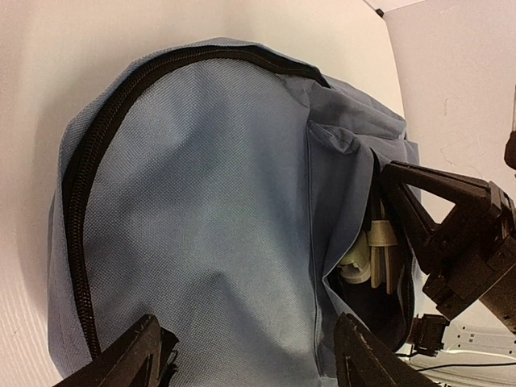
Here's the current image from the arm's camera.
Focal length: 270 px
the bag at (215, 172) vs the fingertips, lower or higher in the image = Higher.
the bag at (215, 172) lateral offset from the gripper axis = 0.02 m left.
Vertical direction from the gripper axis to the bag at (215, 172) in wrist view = Up.
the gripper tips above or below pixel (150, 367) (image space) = Above.
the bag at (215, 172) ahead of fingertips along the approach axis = 0.08 m.
